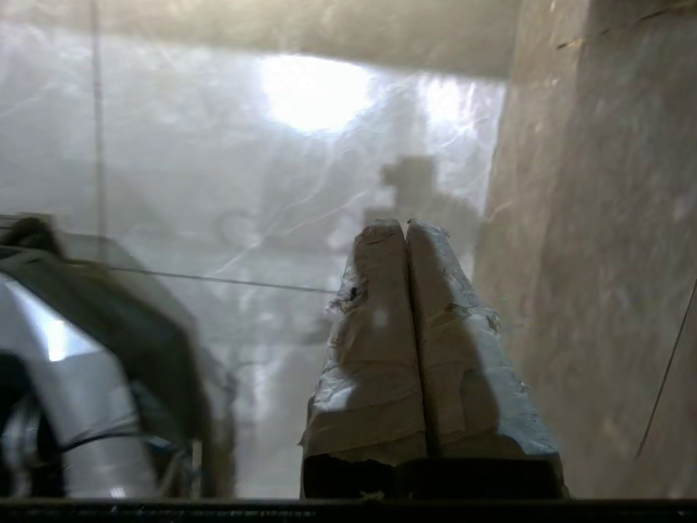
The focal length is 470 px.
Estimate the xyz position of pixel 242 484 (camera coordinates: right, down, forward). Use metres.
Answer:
(-0.191, 0.404, 0.847)

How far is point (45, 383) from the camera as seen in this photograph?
0.506m

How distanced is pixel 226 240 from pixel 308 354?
0.730 ft

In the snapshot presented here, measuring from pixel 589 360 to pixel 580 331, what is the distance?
2.9 centimetres

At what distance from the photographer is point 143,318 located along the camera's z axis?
622 mm

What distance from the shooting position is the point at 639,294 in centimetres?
31.7

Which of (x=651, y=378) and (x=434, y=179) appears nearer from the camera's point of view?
(x=651, y=378)

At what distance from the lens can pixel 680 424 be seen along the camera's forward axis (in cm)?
26.7

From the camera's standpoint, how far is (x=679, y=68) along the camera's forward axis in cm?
30.0

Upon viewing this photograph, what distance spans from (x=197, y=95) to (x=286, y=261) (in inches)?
10.24

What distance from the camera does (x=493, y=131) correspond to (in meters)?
0.651

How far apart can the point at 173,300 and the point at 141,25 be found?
386mm

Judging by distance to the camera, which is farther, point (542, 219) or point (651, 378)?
point (542, 219)

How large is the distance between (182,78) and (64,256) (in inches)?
12.71

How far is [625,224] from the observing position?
1.124 ft

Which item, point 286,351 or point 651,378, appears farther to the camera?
point 286,351

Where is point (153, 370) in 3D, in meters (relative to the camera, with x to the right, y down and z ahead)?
(-0.239, 0.134, 0.580)

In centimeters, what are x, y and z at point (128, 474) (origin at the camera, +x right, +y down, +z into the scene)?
(-26.2, 25.4, 56.1)

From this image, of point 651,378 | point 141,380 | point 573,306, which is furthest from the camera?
point 141,380

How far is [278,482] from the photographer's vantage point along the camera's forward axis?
0.847 metres

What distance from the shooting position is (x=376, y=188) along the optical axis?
67.3cm

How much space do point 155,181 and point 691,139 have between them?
0.628 meters

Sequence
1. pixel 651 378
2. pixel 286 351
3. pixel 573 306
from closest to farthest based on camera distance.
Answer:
pixel 651 378 → pixel 573 306 → pixel 286 351
